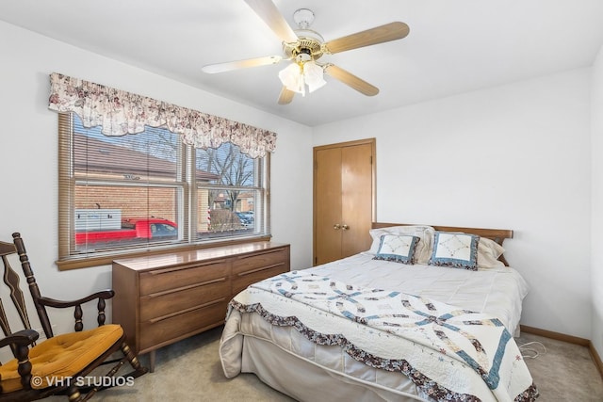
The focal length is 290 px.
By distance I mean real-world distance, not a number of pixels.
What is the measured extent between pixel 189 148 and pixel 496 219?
3370 millimetres

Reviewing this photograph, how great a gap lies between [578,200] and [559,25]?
156 centimetres

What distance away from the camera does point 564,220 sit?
270cm

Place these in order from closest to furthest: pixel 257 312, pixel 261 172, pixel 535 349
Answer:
pixel 257 312, pixel 535 349, pixel 261 172

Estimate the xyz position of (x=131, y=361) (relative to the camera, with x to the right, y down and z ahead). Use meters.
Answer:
(-1.19, 1.13, 2.00)

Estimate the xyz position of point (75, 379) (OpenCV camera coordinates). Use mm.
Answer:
(-1234, 979, 1560)

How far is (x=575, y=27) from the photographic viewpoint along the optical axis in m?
2.05

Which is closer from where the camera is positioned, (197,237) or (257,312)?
(257,312)

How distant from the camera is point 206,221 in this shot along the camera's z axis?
129 inches

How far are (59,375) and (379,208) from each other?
3.46m

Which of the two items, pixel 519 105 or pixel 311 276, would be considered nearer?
pixel 311 276

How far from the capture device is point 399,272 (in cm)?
260

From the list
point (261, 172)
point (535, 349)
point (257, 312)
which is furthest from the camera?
point (261, 172)

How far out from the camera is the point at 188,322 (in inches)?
95.1

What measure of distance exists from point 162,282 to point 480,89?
12.2ft

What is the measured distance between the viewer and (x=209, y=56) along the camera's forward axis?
2.45 meters

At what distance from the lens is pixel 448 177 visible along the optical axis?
11.1ft

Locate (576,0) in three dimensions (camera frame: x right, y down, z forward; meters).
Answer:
(1.71, -1.25, 1.77)

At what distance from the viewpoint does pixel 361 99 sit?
3434 mm

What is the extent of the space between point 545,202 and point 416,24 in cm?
217

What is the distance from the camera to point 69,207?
228 cm

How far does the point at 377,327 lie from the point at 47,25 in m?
3.00

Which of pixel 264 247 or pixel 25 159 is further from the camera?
pixel 264 247
